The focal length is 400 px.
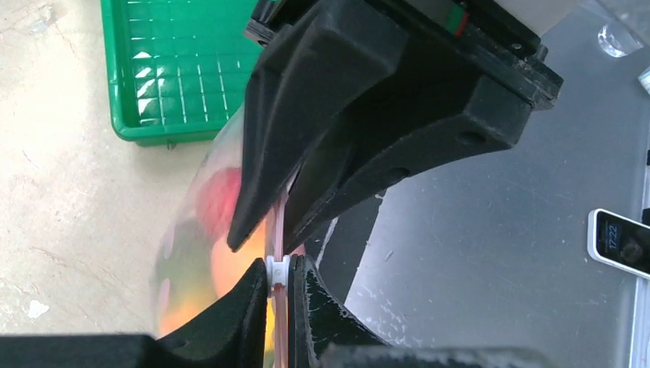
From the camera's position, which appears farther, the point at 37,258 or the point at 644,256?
the point at 644,256

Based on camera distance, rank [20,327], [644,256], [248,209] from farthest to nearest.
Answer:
1. [644,256]
2. [20,327]
3. [248,209]

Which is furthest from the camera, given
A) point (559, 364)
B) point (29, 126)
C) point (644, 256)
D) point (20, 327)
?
point (644, 256)

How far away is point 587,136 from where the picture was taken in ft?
2.102

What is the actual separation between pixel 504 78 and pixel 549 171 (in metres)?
0.570

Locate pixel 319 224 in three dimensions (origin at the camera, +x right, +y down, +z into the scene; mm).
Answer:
(-2, 16, 157)

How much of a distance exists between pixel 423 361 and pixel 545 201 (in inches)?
24.78

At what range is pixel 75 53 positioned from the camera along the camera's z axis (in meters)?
0.460

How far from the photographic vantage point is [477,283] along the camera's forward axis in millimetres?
511

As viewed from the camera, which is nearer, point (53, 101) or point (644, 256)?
point (53, 101)

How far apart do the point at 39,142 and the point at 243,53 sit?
26.3cm

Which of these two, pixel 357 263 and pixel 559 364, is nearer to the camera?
pixel 357 263

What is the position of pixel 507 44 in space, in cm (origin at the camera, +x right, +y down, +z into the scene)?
(4.9, -3.8, 11.0)

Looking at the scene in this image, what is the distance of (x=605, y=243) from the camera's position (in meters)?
0.574

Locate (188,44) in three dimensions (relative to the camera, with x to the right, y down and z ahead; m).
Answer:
(-0.176, -0.179, 0.504)

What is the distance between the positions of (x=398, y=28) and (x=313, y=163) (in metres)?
0.075

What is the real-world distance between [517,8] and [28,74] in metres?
0.519

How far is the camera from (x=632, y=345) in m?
0.551

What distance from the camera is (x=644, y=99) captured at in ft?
2.306

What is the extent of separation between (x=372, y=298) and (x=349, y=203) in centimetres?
34.3

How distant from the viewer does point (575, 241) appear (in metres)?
0.573

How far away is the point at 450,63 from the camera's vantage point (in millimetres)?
106

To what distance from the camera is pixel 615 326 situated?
551 millimetres
